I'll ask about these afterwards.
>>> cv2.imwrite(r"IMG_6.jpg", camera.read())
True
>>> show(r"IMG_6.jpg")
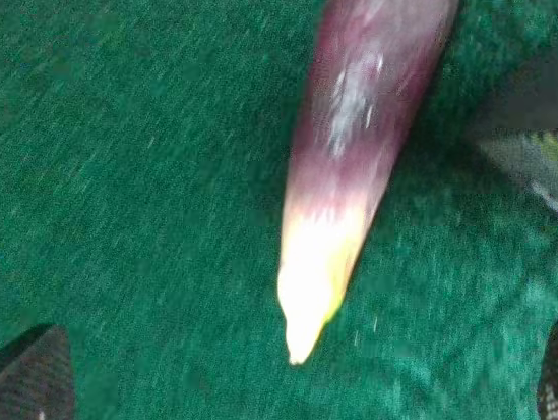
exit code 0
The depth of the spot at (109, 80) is 25 cm.
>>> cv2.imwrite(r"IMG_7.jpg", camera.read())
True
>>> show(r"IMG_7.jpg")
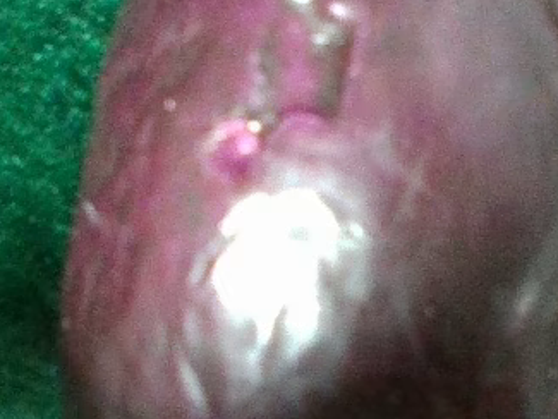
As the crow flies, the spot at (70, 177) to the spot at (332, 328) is 5 cm.
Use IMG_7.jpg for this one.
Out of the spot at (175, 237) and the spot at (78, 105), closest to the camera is the spot at (175, 237).
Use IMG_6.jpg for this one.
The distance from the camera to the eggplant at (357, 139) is 23 cm.
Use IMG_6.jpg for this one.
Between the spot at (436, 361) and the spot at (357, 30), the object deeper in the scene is the spot at (436, 361).
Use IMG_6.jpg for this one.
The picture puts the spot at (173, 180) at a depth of 26 cm.
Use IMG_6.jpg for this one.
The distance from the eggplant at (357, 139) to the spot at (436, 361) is 11 cm.
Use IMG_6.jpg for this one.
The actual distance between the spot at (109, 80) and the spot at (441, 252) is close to 16 cm.
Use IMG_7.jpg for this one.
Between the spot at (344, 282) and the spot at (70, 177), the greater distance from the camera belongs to the spot at (70, 177).
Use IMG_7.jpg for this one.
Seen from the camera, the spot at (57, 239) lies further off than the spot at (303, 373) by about 4 cm.
